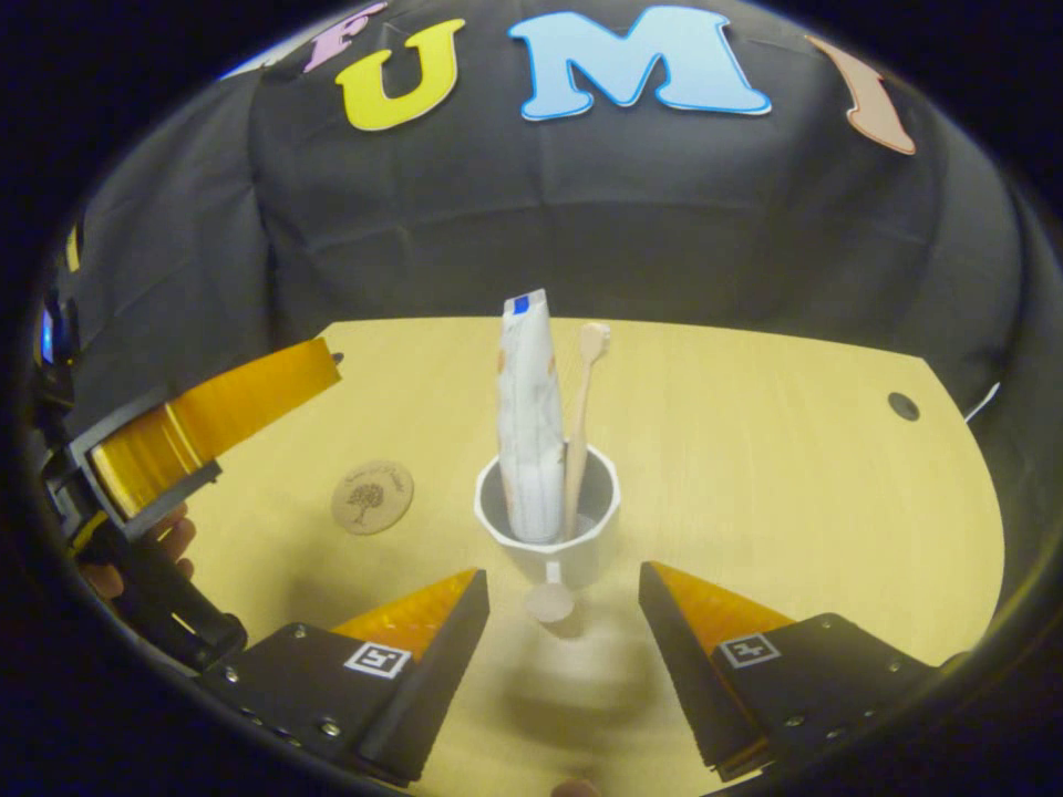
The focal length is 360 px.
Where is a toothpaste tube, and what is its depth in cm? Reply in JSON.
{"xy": [529, 394], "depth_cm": 17.5}
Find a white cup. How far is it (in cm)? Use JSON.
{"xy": [564, 562], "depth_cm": 17.9}
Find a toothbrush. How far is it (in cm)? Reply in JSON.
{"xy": [594, 330], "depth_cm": 15.5}
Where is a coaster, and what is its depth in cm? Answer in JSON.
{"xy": [372, 496], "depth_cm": 30.3}
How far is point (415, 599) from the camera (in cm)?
10.9
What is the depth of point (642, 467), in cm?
31.3
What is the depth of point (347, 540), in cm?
26.6
